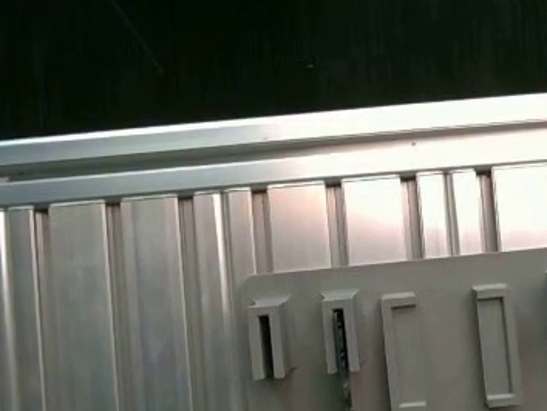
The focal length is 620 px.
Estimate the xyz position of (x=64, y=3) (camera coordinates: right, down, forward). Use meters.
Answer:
(-0.400, -0.389, 1.266)

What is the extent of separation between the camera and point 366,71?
3.824 feet

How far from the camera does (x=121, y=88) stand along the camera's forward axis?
123.3 cm

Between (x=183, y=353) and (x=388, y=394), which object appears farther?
(x=183, y=353)

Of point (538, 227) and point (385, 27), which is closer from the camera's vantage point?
point (538, 227)

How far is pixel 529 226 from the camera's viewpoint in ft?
1.006

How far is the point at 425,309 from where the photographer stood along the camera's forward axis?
0.997 feet

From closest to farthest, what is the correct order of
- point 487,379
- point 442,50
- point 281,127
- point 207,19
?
point 487,379, point 281,127, point 442,50, point 207,19

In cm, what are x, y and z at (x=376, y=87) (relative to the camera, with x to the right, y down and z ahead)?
(19.6, -22.4, 116.0)

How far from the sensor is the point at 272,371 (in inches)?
11.78

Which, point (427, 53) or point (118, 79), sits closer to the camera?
point (427, 53)

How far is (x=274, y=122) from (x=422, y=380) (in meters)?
0.154

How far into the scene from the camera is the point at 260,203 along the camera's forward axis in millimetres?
335

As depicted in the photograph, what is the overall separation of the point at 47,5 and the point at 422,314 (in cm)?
117.8

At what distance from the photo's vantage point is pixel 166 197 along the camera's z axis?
1.113 feet

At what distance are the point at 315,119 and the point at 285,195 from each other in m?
0.043

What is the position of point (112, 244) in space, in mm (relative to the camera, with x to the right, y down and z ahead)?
(-86, 22, 343)

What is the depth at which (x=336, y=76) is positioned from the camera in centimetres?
117.4

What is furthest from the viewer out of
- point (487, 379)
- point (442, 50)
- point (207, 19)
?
point (207, 19)

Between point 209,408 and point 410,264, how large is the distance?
5.12 inches

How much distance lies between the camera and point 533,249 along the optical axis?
30.0 centimetres

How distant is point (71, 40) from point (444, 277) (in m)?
1.118

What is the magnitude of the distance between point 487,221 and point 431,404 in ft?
0.324
